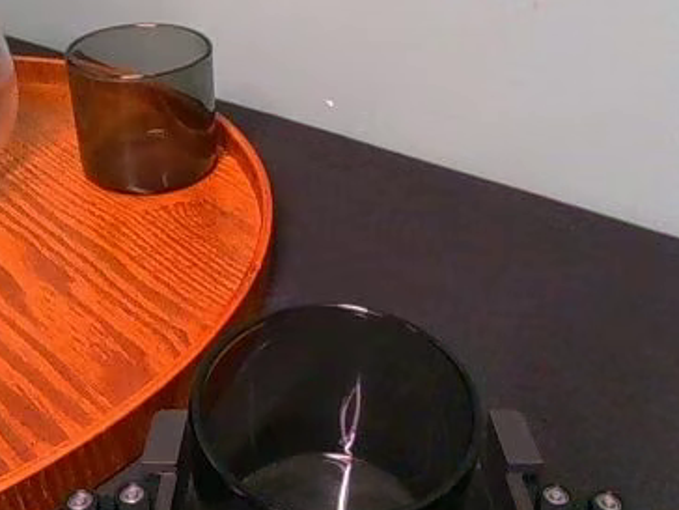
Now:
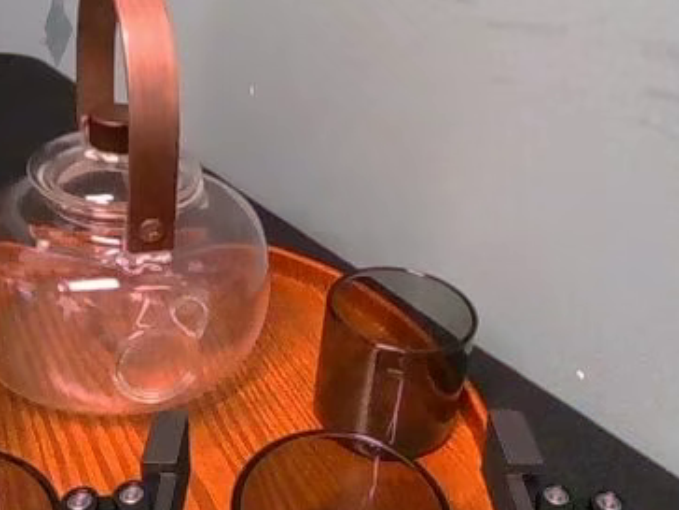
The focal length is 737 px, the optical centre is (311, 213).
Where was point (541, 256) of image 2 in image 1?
[273, 0]
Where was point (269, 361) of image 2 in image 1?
[35, 148]
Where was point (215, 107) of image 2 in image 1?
out of view
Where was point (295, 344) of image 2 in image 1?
[60, 131]
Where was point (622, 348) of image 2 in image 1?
[355, 63]
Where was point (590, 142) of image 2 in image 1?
out of view
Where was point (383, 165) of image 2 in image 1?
out of view
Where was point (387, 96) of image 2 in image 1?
out of view
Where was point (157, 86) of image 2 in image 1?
out of view
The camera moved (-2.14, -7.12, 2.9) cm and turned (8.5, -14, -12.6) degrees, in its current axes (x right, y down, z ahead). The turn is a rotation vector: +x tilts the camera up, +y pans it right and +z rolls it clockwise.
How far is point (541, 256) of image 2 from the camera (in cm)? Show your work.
In image 1: (273, 0)
Lens distortion: small
Corrected for the turn = (273, 0) rotated by (-8.5, 14, 12.6) degrees = (488, 127)
Shift in y = 127 − 256 = -129 px
Pixels from centre = 127 − 213 = -86 px
Depth = (focal length × move down − pixels from centre × move ahead) ÷ shift = (737 × (-7.12) − (-86) × 2.9) ÷ (-129) = (-5247.44 − (-249.4)) ÷ (-129) = -4998.04 ÷ (-129) = 38.7 cm
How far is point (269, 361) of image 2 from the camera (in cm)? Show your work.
In image 1: (35, 148)
Lens distortion: small
Corrected for the turn = (35, 148) rotated by (-8.5, 14, 12.6) degrees = (234, 222)
Shift in y = 222 − 361 = -139 px
Pixels from centre = 222 − 213 = 9 px
Depth = (focal length × move down − pixels from centre × move ahead) ÷ shift = (737 × (-7.12) − 9 × 2.9) ÷ (-139) = (-5247.44 − 26.1) ÷ (-139) = -5273.54 ÷ (-139) = 37.9 cm
